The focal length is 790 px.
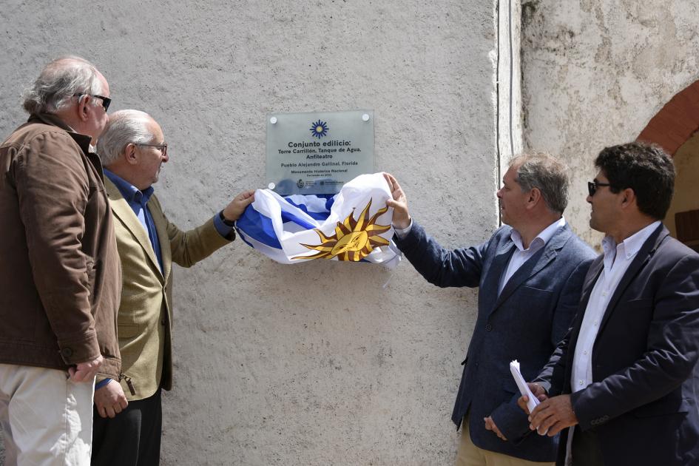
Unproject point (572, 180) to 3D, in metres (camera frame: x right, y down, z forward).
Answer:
(1.38, -0.33, 4.89)

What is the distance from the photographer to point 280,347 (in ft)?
12.9

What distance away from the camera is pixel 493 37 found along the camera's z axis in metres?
3.88

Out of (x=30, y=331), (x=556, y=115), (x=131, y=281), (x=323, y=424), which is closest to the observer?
(x=30, y=331)

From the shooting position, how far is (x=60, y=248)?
262 cm

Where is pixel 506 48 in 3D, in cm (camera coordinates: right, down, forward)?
(83, -98, 421)

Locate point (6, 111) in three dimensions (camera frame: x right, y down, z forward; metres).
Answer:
(-1.92, -0.68, 4.44)

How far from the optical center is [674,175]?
2900 mm

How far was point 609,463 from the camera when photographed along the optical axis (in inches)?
106

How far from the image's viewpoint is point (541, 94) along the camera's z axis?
4887mm

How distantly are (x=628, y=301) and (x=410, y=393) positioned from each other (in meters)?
1.38

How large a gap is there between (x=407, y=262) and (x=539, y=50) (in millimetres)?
1857

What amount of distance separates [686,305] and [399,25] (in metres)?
2.05

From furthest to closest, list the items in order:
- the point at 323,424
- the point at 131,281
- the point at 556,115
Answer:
the point at 556,115 → the point at 323,424 → the point at 131,281

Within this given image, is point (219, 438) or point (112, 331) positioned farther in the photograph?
point (219, 438)

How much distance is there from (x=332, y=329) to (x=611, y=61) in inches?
99.2

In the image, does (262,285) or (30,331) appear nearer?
(30,331)

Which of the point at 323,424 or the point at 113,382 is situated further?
the point at 323,424

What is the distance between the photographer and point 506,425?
3.10 m

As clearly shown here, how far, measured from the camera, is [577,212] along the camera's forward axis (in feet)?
15.9

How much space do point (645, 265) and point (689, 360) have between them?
0.36 m

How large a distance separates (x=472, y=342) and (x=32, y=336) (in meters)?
1.79

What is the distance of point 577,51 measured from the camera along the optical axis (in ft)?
16.2
